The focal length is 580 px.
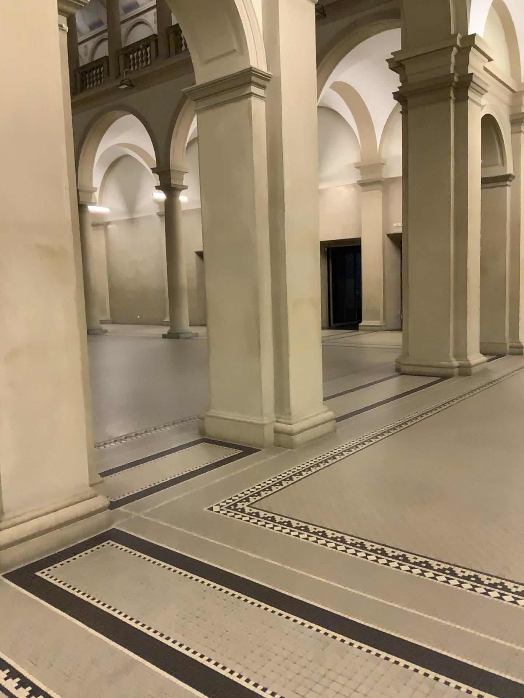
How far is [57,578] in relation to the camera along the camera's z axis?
2.92 metres

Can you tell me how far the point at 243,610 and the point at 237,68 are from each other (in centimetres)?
420

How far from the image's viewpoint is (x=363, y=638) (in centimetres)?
236

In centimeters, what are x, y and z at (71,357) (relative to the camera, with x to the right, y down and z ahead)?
(-111, 9, 339)

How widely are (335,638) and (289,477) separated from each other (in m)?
1.95

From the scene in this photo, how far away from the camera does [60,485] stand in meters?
3.36

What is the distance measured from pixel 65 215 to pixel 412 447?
328cm

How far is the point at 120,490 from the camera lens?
4.07 meters

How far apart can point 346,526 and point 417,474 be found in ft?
3.50

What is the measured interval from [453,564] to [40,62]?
3427mm

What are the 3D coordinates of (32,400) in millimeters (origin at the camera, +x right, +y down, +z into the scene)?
(-1266, 330, 3227)

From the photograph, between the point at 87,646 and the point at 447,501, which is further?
the point at 447,501

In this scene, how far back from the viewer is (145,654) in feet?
7.56

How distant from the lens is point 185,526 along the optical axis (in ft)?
11.5

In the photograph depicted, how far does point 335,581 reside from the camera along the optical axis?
2812mm

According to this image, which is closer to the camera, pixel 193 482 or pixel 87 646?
pixel 87 646

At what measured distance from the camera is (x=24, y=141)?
3125 mm

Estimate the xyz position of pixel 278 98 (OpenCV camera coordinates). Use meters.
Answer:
(0.15, -2.08, 4.97)

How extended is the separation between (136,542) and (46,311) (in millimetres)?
1405

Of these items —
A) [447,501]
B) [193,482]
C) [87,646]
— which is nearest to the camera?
[87,646]

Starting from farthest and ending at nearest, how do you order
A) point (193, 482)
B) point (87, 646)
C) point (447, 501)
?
point (193, 482), point (447, 501), point (87, 646)

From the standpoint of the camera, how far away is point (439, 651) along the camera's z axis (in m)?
2.26
